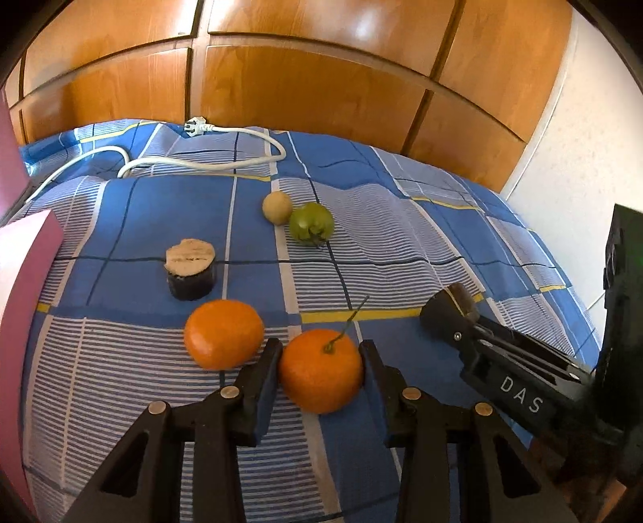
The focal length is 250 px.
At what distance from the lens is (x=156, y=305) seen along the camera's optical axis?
12.2cm

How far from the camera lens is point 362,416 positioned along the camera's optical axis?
0.11 metres

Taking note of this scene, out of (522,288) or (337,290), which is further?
(522,288)

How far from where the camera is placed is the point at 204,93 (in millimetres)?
257

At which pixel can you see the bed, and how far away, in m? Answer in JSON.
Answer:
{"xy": [133, 209], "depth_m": 0.155}

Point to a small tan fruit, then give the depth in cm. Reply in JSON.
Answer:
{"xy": [277, 207], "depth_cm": 18.3}

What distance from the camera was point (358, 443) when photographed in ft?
0.33

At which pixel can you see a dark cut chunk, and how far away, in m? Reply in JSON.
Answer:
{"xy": [191, 274], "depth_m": 0.117}

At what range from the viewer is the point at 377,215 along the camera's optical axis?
0.744 feet

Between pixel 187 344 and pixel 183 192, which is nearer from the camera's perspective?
pixel 187 344

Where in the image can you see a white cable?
[224,165]

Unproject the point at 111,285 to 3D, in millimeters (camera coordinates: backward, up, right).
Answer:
(-118, -4, -134)

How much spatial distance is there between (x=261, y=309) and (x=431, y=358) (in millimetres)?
110

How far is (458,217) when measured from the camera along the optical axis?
0.29m

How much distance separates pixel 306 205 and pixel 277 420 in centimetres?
14.0

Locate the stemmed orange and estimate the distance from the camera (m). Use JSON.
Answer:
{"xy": [322, 370], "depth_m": 0.095}

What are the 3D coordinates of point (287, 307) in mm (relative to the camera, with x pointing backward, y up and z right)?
(-146, -17, -19)

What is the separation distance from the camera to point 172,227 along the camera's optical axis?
0.16 meters

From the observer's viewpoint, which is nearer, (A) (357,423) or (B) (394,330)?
(A) (357,423)

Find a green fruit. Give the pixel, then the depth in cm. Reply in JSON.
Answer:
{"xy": [312, 223], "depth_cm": 17.0}

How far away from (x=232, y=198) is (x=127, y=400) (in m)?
0.17

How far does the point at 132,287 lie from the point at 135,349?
0.04m

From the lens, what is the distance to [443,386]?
0.420 ft
